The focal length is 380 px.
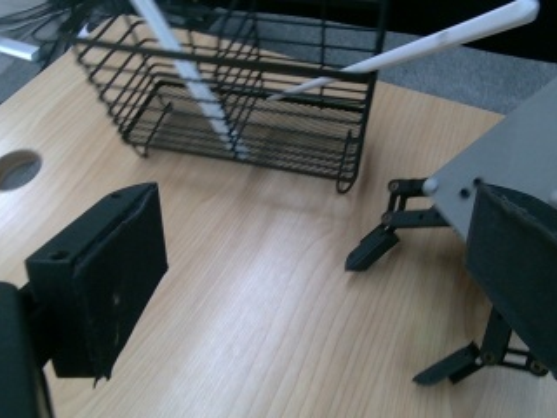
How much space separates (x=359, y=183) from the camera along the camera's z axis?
0.327 m

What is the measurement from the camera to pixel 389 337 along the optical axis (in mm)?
257

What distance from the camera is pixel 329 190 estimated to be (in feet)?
1.066

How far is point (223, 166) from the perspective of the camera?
0.347 meters

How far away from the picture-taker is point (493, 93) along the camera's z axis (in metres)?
1.239

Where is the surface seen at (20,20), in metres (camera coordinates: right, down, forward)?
(-1.104, -0.808, 1.645)

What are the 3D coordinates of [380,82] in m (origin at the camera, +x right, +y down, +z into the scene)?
(0.108, -0.134, 0.395)

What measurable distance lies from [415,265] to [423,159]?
0.106 metres

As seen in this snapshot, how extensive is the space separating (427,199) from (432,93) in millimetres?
1092

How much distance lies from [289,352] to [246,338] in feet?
0.103

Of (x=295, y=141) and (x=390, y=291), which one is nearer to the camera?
(x=390, y=291)

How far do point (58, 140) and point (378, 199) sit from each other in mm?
312

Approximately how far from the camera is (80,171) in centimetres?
35.2

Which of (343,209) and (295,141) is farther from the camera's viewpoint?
(295,141)

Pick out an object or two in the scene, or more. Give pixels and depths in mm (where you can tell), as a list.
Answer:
- basket [228, 86]
- white utensil [185, 79]: 291 mm

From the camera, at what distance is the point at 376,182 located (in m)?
0.326

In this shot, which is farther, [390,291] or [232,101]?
[232,101]

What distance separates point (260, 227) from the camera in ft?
1.019
